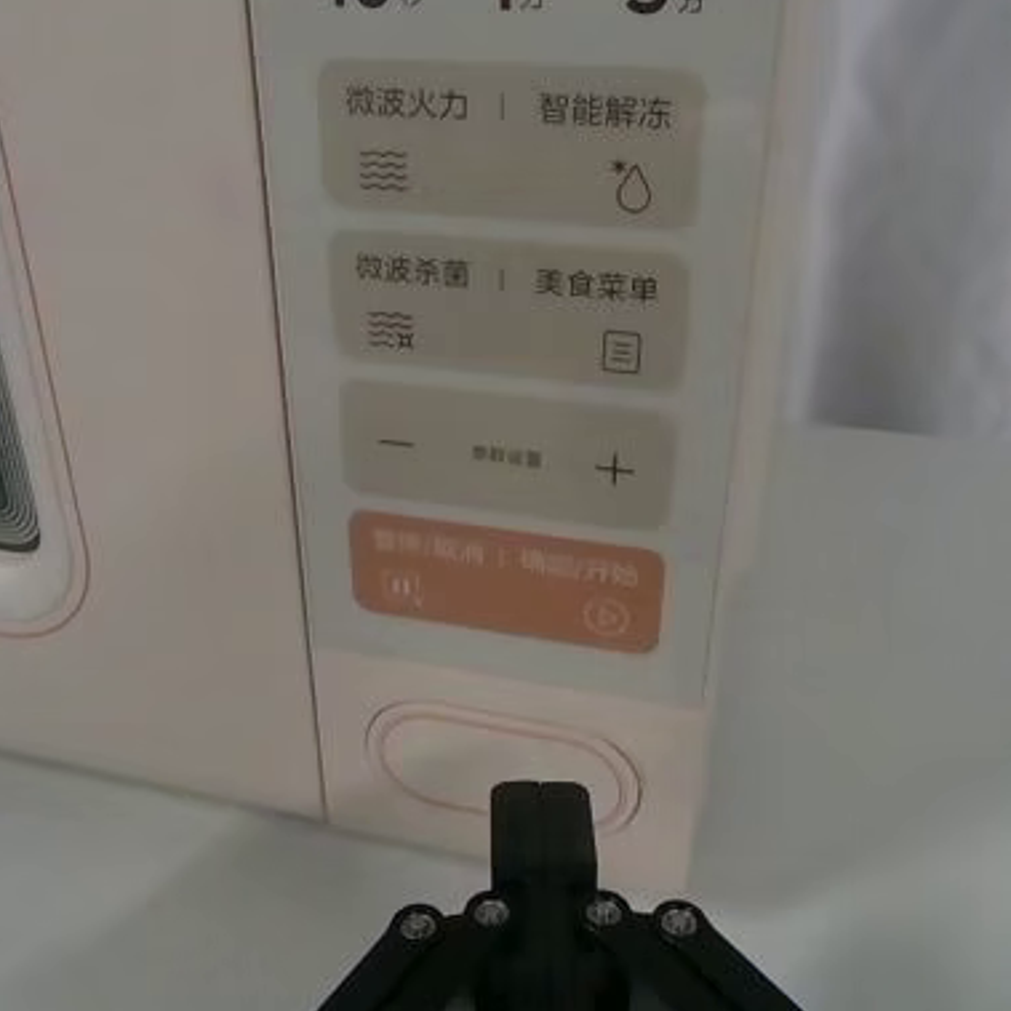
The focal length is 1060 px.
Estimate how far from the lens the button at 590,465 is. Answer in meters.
0.178 meters.
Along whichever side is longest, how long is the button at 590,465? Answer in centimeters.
5.7 centimeters.
